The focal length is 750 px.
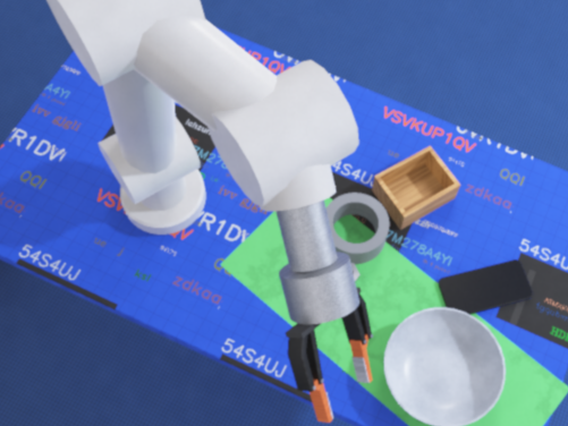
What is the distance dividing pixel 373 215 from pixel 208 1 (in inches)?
51.35

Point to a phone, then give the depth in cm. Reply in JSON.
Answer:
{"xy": [486, 288], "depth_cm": 121.9}

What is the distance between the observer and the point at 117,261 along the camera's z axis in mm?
1260

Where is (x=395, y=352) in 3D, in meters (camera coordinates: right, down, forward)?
(0.174, 0.220, 1.159)

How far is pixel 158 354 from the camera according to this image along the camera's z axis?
1847 millimetres

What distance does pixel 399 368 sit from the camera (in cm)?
115.8

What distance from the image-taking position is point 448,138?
135.5 centimetres

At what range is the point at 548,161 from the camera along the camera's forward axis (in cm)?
206.8

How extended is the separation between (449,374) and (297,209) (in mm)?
537

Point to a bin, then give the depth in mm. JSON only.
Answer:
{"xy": [415, 187], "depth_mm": 1309}

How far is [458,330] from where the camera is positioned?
1.18 metres

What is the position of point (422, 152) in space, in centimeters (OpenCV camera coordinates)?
(23.9, -10.5, 128.5)

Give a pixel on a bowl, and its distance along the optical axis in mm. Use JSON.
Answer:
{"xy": [444, 367], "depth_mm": 1166}

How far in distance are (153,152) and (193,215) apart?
0.24 m

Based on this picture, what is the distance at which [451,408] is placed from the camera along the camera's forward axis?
1132 millimetres

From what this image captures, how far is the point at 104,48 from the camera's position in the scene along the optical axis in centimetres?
70.3
